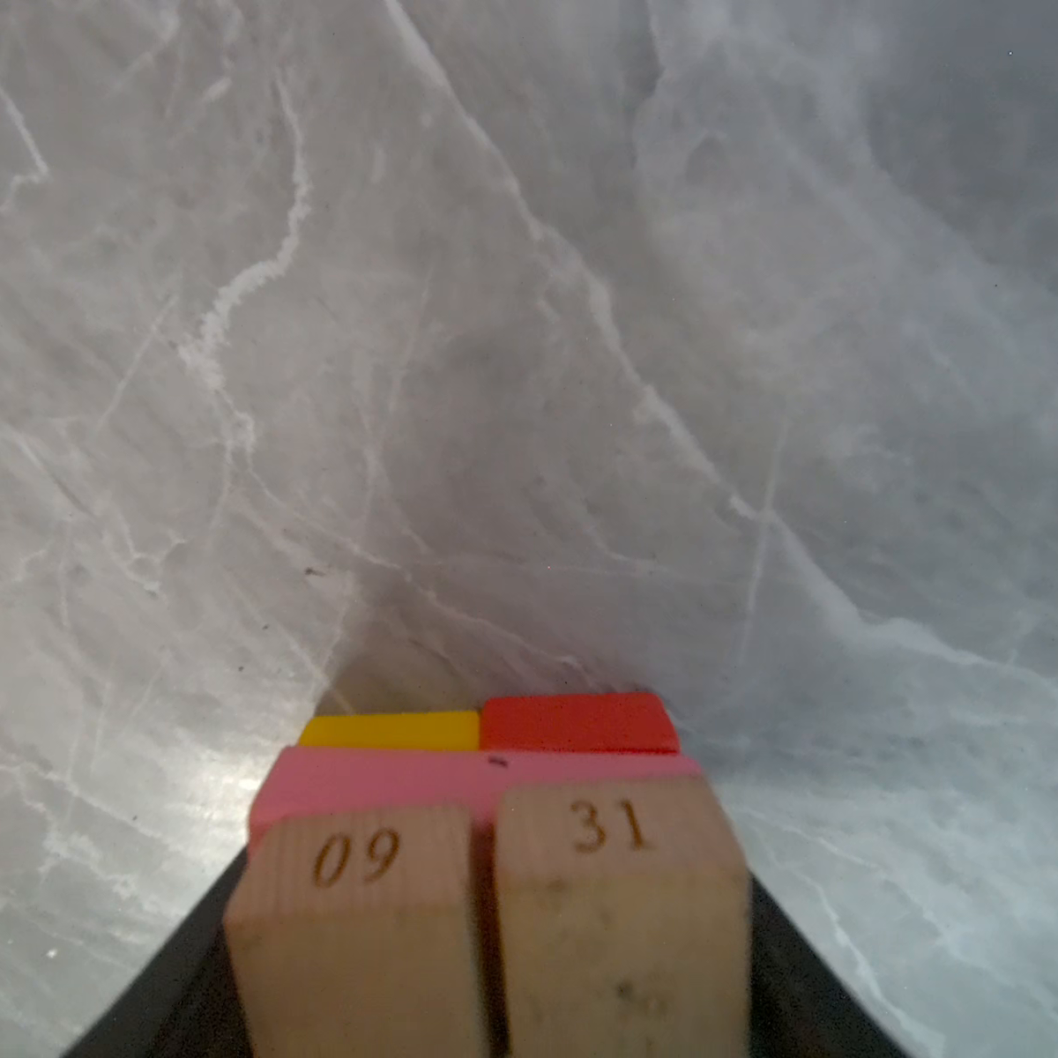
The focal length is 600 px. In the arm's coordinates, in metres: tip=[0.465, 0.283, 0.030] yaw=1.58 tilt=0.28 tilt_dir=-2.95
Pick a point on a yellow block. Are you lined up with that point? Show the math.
Yellow block: at (391, 730)
Spot straight below the gripper: (484, 798)
Error right in the image: about -0.014 m
Error up in the image: about 0.018 m
Image right, in the arm's axes = (cos(yaw), sin(yaw)) = (cos(1.58), sin(1.58)) = (-0.009, 1.000)
Image up, in the arm's axes = (-sin(yaw), cos(yaw)) = (-1.000, -0.009)
Move = error right * image right + error up * image up = -0.014 * (-0.009, 1.000) + 0.018 * (-1.000, -0.009) = (-0.018, -0.014) m
New position = tip + move = (0.465, 0.283) + (-0.018, -0.014) = (0.447, 0.269) m
Distance to move = sqrt((-0.018)^2 + (-0.014)^2) = 0.023 m
Lined up (within 0.02 m)? 0.023 >= 0.02, so no
